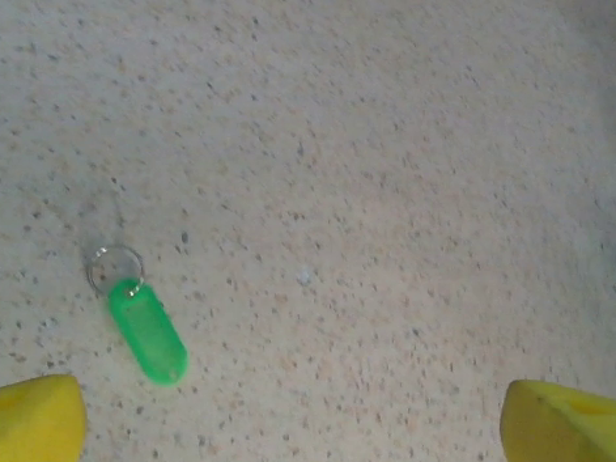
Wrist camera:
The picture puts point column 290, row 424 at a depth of 9.3 inches.
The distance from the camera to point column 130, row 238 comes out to 8.9 inches.
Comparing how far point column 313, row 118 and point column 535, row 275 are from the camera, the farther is point column 535, row 275.
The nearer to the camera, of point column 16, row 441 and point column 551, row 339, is point column 16, row 441.
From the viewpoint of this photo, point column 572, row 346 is 13.3 inches away.
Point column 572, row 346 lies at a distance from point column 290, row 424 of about 8.2 inches.
